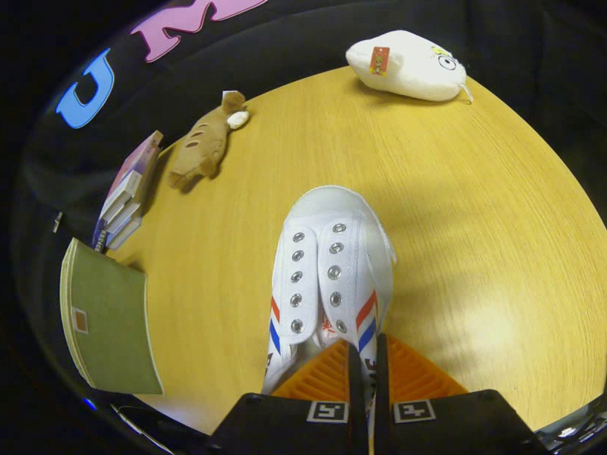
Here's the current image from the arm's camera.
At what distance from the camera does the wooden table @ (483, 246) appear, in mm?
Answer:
172 millimetres
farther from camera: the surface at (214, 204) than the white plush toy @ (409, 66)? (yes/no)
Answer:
yes
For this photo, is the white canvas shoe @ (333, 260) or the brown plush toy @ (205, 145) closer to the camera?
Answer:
the white canvas shoe
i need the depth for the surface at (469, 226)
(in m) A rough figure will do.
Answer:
0.19 metres
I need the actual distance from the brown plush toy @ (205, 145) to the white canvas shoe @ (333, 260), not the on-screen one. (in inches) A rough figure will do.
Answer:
15 inches
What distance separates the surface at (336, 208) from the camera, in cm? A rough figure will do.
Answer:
17 centimetres
